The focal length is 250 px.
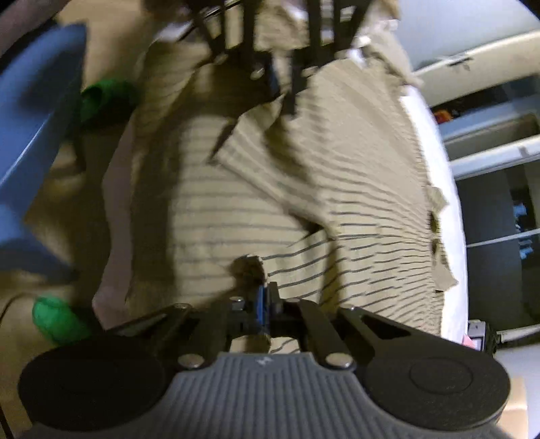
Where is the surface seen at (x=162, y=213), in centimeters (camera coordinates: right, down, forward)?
(-6.5, -0.9, 14.4)

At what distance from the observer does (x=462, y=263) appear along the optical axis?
96.5cm

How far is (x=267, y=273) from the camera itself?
172mm

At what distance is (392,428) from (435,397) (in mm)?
14

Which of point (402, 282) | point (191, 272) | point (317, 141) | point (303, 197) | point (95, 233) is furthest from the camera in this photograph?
point (95, 233)

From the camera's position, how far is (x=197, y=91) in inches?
6.32

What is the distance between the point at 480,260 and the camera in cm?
164.8

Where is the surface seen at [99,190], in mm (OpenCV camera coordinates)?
(-418, -92, 513)

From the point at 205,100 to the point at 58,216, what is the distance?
52.9 cm

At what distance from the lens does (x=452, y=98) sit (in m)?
1.760

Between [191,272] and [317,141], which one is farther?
[317,141]

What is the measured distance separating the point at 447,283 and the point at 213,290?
57.4 centimetres

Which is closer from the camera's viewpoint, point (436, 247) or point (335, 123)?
point (335, 123)

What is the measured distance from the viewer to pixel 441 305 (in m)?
0.475

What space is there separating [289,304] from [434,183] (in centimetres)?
83.3

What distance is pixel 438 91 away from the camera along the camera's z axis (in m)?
1.680

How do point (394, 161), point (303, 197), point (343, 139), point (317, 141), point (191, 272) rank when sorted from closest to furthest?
point (191, 272)
point (303, 197)
point (317, 141)
point (343, 139)
point (394, 161)

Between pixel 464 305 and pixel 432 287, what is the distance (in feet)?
2.637

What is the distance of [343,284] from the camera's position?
21.2 centimetres

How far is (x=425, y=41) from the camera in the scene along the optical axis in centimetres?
124.9

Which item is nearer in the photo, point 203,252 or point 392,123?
point 203,252

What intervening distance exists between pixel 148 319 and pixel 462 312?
1294mm

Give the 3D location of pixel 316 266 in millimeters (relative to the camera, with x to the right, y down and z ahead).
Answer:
(39, 32, 205)
